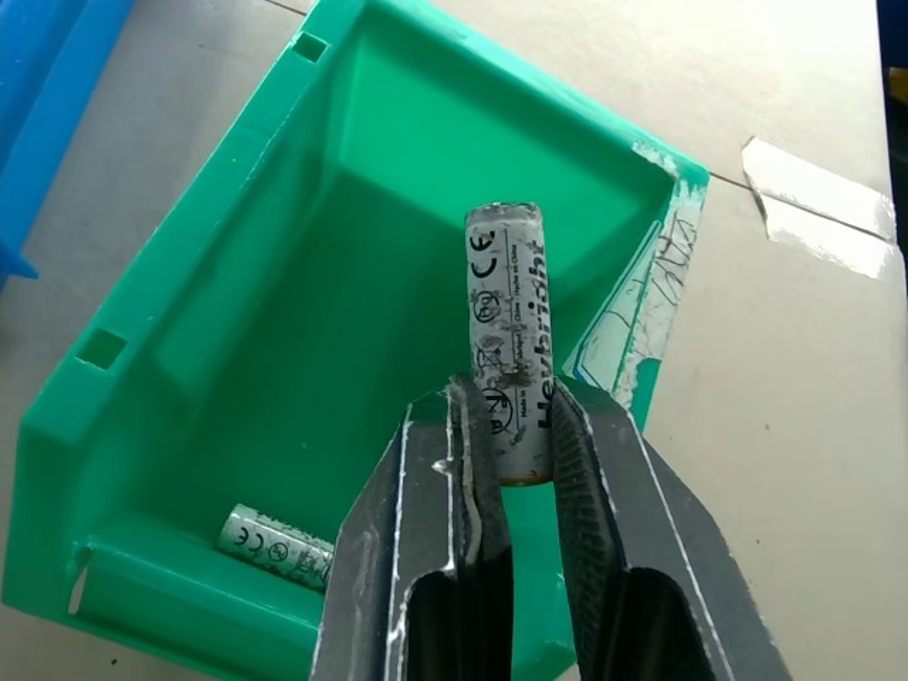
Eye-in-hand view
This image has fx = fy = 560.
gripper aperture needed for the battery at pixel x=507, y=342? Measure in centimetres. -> 1.4 centimetres
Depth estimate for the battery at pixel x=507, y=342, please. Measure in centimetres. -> 9.7 centimetres
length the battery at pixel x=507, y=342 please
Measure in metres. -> 0.051 metres
